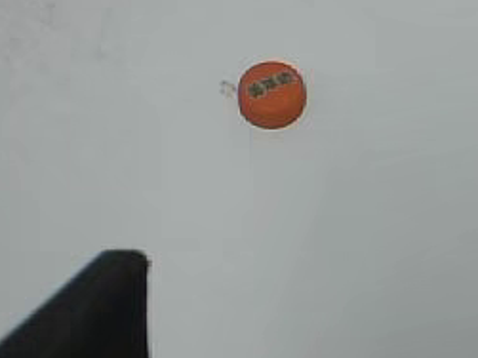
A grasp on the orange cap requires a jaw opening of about 28 millimeters.
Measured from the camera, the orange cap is 398 millimeters away.
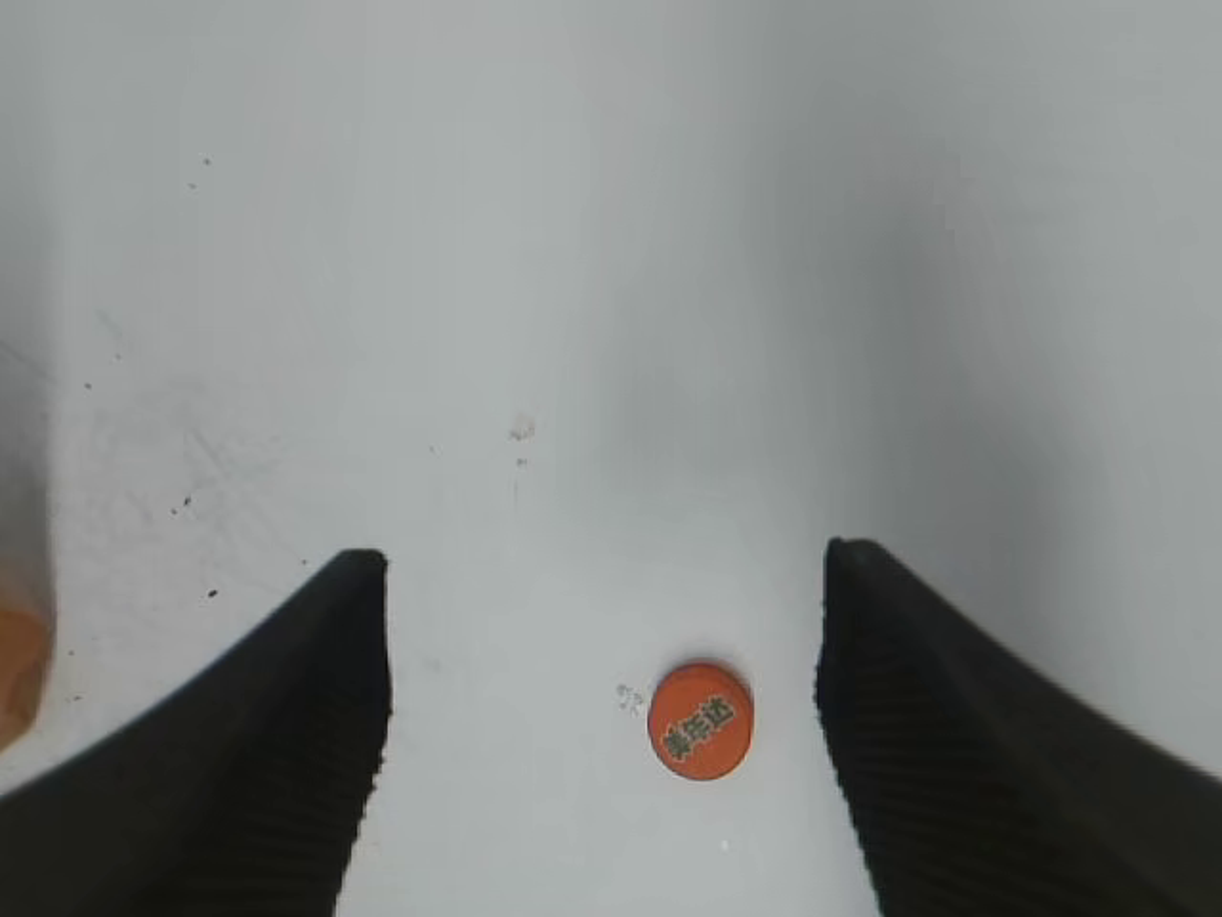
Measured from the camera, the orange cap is 254 millimeters away.
